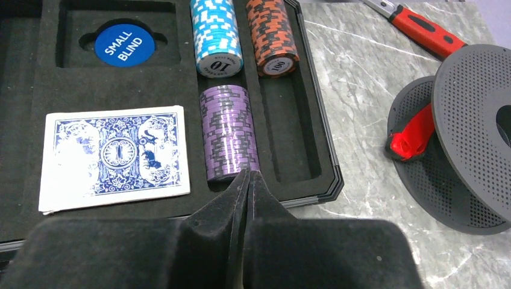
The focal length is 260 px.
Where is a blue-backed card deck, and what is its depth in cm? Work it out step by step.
Position in the image: (115, 161)
Edges: (107, 110), (114, 203)
Size in the image = √((114 - 107)² + (203 - 110)²) = 93 px
Actual size ≈ 6.5 cm
Distance from the camera = focal length × actual size / size in the image = 260 × 6.5 / 93 = 18.2 cm
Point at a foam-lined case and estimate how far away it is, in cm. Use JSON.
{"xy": [57, 79], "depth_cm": 19.0}
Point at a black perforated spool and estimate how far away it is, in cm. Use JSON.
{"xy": [472, 79], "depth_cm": 26.3}
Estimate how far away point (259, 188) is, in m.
0.11
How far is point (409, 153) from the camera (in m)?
0.27
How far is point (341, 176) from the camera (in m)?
0.21
